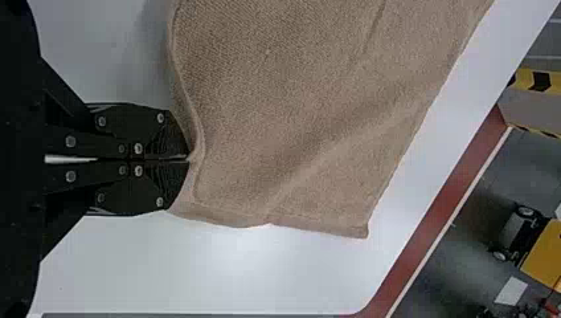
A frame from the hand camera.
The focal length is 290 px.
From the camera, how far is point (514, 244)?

Around 3636 millimeters.

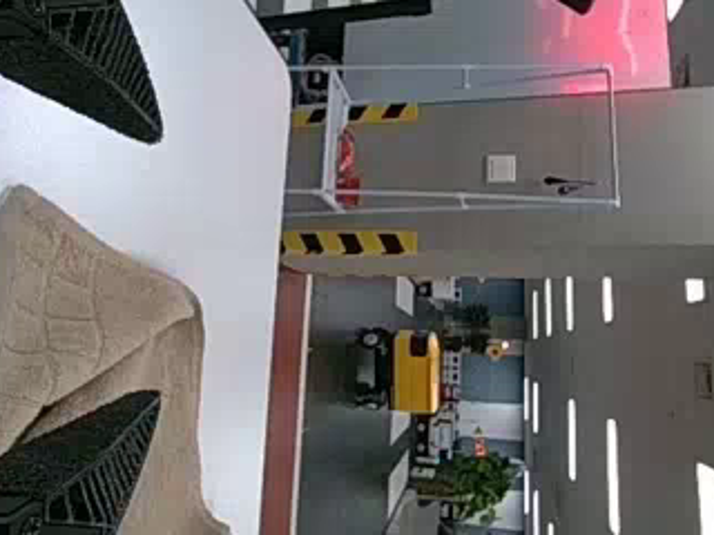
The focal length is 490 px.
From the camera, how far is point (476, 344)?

Around 12659 millimeters.

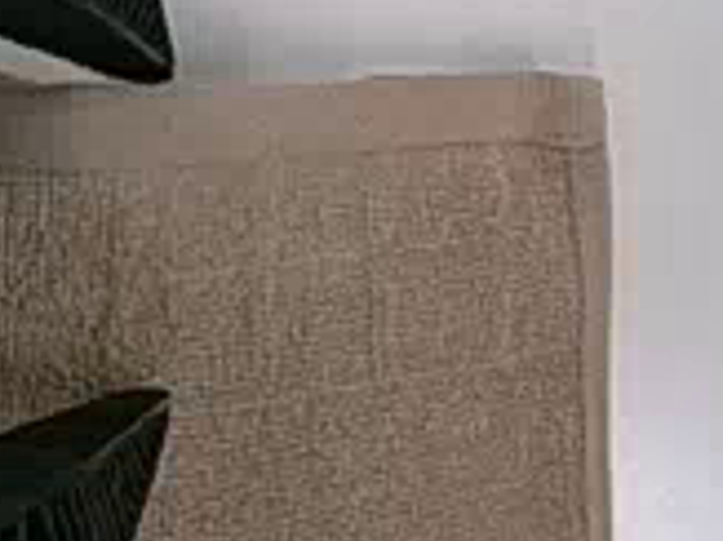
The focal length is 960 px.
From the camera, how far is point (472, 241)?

Around 237 millimeters.

